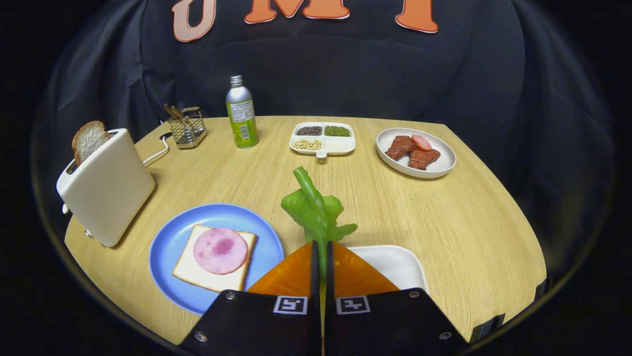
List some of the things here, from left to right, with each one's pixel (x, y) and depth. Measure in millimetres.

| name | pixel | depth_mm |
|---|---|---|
| bread slice | [187, 269] | 173 |
| metal wire basket | [187, 132] | 456 |
| pink ham slice | [217, 251] | 207 |
| green bottle | [239, 100] | 408 |
| white divided tray | [332, 145] | 473 |
| white round plate | [447, 160] | 419 |

